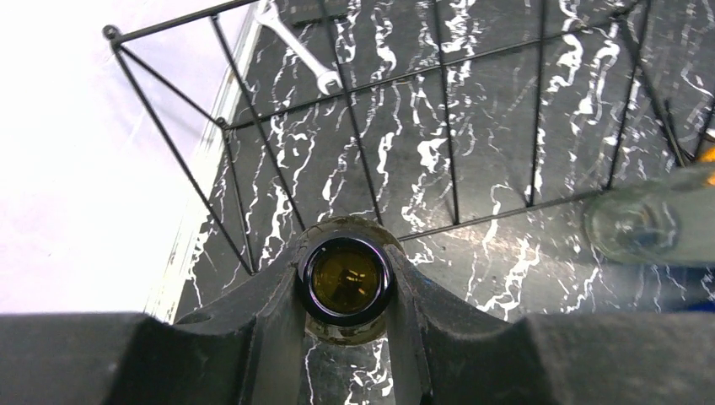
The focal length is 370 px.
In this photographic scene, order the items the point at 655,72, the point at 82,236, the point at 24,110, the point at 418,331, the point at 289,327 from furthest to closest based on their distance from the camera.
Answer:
the point at 655,72, the point at 82,236, the point at 24,110, the point at 289,327, the point at 418,331

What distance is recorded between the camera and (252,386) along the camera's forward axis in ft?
0.213

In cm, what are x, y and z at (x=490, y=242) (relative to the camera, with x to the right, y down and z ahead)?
(15.9, 4.1, 41.4)

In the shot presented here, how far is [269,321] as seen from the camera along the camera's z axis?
0.251 ft

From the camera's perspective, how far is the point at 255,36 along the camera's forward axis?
491mm

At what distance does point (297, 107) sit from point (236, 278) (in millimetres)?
227

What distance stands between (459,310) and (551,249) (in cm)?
38.2

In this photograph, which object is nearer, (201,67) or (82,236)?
(82,236)

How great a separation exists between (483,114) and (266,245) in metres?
0.307

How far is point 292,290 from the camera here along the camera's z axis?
10.5 centimetres

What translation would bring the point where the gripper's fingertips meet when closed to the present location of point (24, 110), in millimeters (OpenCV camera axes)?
(-260, -95, 140)

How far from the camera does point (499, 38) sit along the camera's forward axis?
0.445 meters

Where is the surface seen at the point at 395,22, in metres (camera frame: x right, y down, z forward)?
(0.057, -0.236, 0.466)

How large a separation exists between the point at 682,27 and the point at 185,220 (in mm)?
654

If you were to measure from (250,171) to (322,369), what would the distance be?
25.5cm

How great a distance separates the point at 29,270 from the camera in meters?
0.329

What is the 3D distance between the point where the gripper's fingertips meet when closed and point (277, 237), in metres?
0.313

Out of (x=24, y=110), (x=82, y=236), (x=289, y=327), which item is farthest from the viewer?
(x=82, y=236)

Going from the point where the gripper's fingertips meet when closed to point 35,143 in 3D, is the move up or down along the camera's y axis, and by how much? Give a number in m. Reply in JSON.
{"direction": "up", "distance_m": 0.070}

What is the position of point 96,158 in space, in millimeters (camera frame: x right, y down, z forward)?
(-259, -49, 367)

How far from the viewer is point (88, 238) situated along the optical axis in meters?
0.385

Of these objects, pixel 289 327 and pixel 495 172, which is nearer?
pixel 289 327

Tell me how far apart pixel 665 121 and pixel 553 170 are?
0.433ft

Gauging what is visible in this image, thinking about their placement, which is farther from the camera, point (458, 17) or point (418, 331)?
point (458, 17)

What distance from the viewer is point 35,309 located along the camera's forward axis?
0.346 metres

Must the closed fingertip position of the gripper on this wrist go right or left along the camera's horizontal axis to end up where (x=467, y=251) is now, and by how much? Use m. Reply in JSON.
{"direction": "right", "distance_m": 0.136}

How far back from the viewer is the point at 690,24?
1.367 ft
